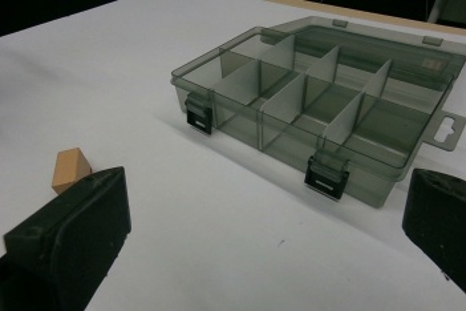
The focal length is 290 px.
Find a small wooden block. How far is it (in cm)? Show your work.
Location: (73, 169)
Opposite edges: (53, 176), (83, 157)
Size in pixels = √((83 - 53)² + (176 - 157)²) = 36 px
Actual size ≈ 2.5 cm
Depth = focal length × actual size / size in pixels = 290 × 2.5 / 36 = 20.1 cm
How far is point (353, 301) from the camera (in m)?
0.153
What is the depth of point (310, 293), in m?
0.157
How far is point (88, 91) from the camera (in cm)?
31.7
